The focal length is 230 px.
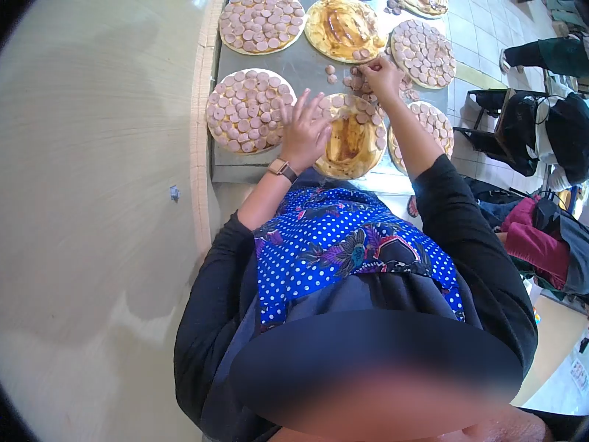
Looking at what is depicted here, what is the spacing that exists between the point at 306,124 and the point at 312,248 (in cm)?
25.1

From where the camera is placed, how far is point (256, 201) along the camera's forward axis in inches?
15.77

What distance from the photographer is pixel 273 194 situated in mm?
403

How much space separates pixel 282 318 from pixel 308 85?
1.576 ft

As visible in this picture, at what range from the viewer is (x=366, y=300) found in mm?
210

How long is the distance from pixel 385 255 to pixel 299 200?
0.311 metres

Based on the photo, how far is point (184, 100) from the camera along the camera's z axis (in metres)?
0.383

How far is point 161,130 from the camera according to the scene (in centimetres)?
33.0

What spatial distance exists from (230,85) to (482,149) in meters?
1.663

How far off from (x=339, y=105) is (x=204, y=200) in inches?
15.74

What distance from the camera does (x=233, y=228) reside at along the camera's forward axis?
39.5 cm

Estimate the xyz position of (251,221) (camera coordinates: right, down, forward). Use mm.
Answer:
(-74, 2, 389)

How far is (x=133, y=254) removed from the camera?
288 millimetres

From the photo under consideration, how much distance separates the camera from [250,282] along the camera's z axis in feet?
0.820

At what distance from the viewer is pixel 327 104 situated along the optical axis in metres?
0.455

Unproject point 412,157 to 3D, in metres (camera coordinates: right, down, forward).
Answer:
(0.213, -0.114, 0.357)

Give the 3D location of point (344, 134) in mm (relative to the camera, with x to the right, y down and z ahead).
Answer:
(112, -196, 474)
